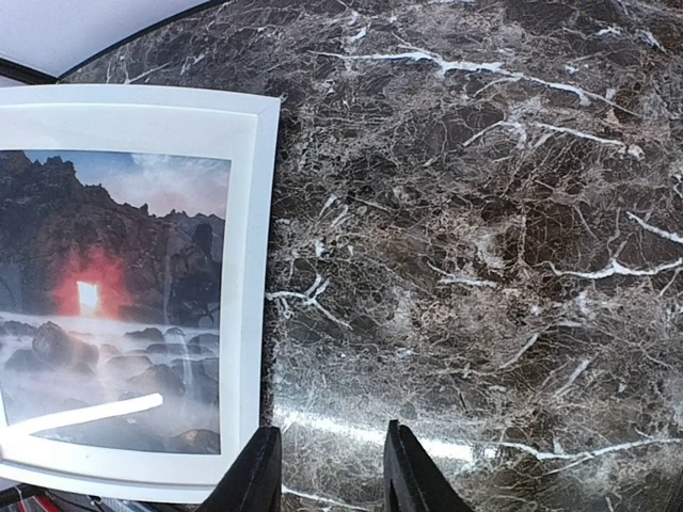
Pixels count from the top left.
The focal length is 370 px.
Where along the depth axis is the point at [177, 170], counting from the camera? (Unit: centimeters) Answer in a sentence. Measured from the camera, the point at [177, 170] is 32.1 cm away.
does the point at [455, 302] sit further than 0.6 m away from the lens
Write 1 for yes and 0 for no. 0
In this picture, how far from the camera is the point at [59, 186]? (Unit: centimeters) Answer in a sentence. The point at [59, 186] has a depth from the camera of 28.0 cm.
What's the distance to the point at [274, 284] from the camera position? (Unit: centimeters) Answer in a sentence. From the viewpoint of this photo, the point at [274, 284] is 35.4 cm away.
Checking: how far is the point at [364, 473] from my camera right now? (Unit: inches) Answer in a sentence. Along the camera's viewing axis, the point at [364, 473] is 12.4 in out.
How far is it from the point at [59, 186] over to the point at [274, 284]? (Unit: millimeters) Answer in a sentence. The Euclidean distance from the point at [59, 186] to the point at [274, 284] measures 239 mm.
